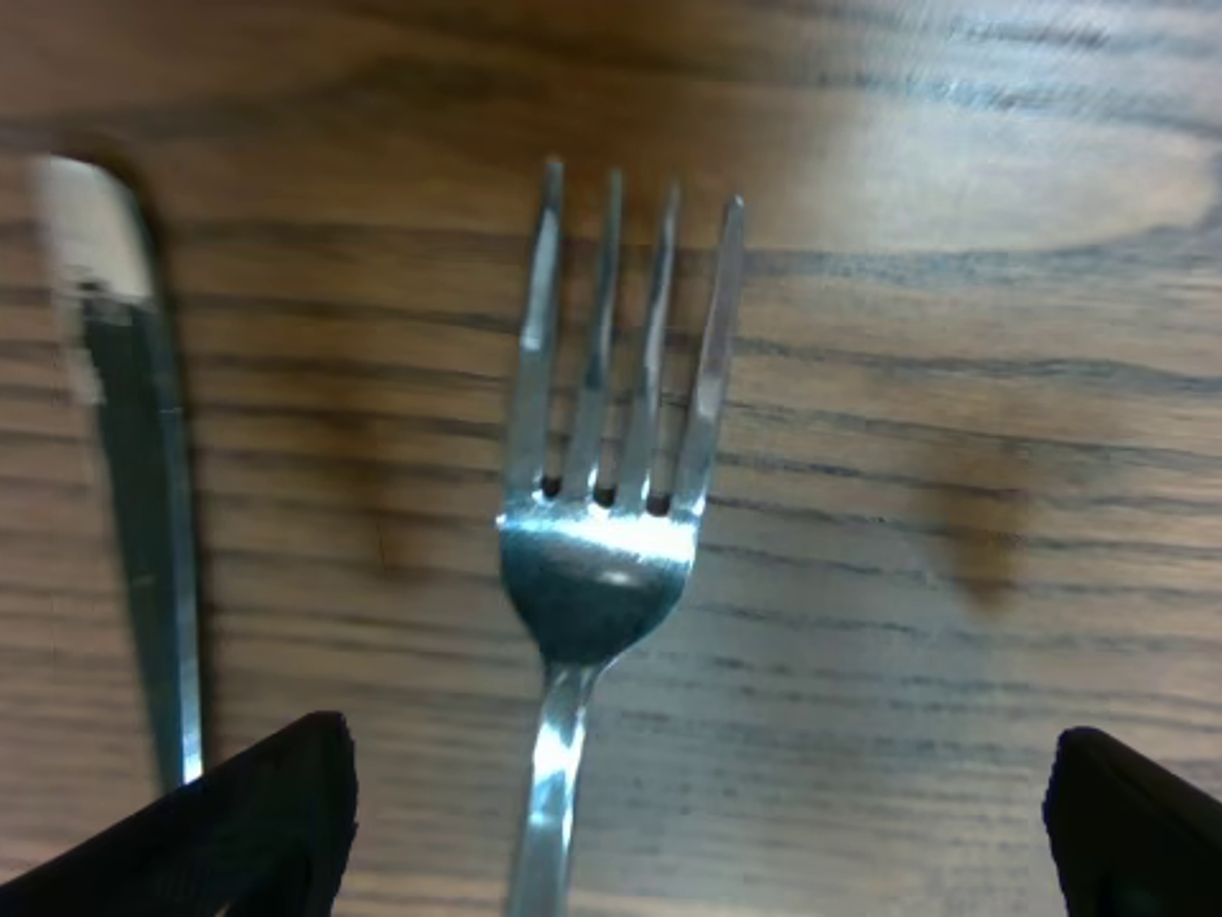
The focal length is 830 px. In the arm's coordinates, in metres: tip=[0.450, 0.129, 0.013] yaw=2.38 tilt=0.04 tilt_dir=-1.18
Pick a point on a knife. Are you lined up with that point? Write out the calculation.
Knife: at (100, 266)
Going straight down, the gripper lands at: (704, 650)
Offset right in the picture ≈ -0.068 m
Offset up in the picture ≈ 0.051 m
Picture right, in the arm's axes = (cos(yaw), sin(yaw)) = (cos(2.38), sin(2.38)) = (-0.724, 0.690)
Picture up, in the arm's axes = (-sin(yaw), cos(yaw)) = (-0.690, -0.724)
Move = offset right × picture right + offset up × picture up = -0.068 × (-0.724, 0.690) + 0.051 × (-0.690, -0.724) = (0.014, -0.084) m
Goal = tip + move = (0.450, 0.129) + (0.014, -0.084) = (0.464, 0.045) m
Length of the move = √(0.014² + (-0.084)²) = 0.085 m
Lined up (within 0.02 m)? 0.085 ≥ 0.02, so no
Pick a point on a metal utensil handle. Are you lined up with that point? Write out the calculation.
Metal utensil handle: at (568, 678)
Going straight down, the gripper lands at: (704, 650)
Offset right in the picture ≈ -0.019 m
Offset up in the picture ≈ -0.006 m
Picture right, in the arm's axes = (cos(yaw), sin(yaw)) = (cos(2.38), sin(2.38)) = (-0.724, 0.690)
Picture up, in the arm's axes = (-sin(yaw), cos(yaw)) = (-0.690, -0.724)
Move = offset right × picture right + offset up × picture up = -0.019 × (-0.724, 0.690) + (-0.006) × (-0.690, -0.724) = (0.018, -0.009) m
Goal = tip + move = (0.450, 0.129) + (0.018, -0.009) = (0.468, 0.120) m
Length of the move = √(0.018² + (-0.009)²) = 0.02012 m
Lined up (within 0.02 m)? 0.02012 ≥ 0.02, so no
